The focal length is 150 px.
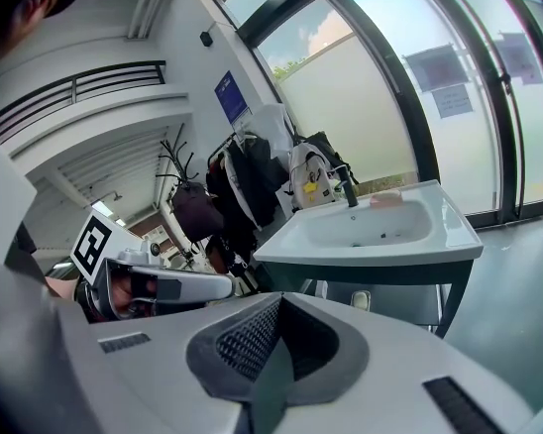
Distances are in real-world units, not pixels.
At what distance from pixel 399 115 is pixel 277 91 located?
1096 mm

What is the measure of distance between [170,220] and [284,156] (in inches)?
189.98

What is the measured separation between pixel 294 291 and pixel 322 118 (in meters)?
1.400

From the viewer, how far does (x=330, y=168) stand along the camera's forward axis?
2.842 feet

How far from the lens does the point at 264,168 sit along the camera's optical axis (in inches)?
45.99

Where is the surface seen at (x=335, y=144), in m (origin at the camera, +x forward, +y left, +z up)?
(1.210, -0.566, 0.666)

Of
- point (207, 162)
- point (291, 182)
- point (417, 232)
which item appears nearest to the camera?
point (417, 232)

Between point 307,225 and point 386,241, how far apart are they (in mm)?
359

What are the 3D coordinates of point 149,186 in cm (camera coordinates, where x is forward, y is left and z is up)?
(382.1, 366.1, 92.0)

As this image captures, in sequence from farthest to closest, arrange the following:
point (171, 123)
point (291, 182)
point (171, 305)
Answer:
point (171, 123) > point (291, 182) > point (171, 305)

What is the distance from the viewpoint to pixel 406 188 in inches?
17.75

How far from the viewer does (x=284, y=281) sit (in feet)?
2.229

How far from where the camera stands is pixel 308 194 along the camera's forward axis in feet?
2.942

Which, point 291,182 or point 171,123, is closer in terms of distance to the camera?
point 291,182

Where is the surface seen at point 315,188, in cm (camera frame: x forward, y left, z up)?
(87.0, -26.4, 17.2)

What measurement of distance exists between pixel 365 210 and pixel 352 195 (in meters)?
0.086

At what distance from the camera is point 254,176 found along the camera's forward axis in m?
1.201

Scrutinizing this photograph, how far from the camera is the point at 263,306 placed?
3.31 inches

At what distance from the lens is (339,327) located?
58 mm

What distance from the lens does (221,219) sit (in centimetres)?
114.0

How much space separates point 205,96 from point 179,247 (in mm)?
4782

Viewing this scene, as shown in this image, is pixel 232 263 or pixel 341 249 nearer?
pixel 341 249

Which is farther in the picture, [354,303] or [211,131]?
[211,131]
